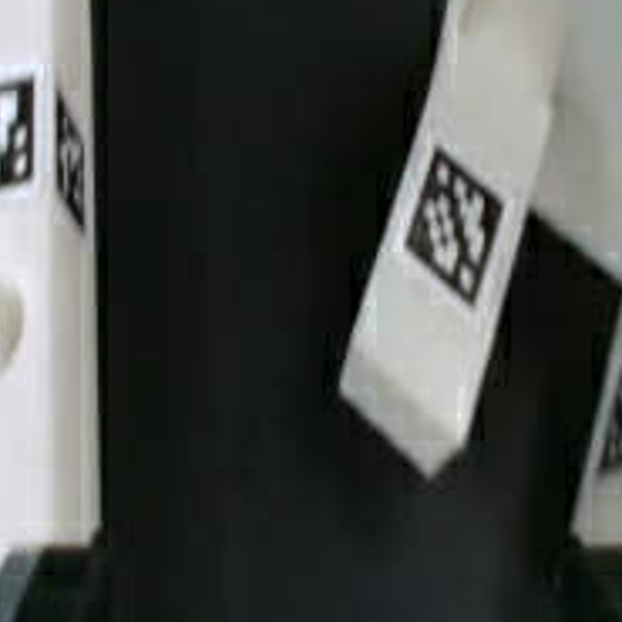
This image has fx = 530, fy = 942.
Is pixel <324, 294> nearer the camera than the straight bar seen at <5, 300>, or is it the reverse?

It looks like the straight bar seen at <5, 300> is nearer.

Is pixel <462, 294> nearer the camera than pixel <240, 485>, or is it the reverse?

It looks like pixel <462, 294> is nearer.

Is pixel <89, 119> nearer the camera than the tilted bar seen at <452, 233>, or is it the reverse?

It looks like the tilted bar seen at <452, 233> is nearer.

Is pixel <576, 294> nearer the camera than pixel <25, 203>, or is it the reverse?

It looks like pixel <25, 203> is nearer.

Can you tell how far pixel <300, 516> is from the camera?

It's roughly 153 millimeters from the lens.

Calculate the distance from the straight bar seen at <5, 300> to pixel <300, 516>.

Looks like 86 millimeters.

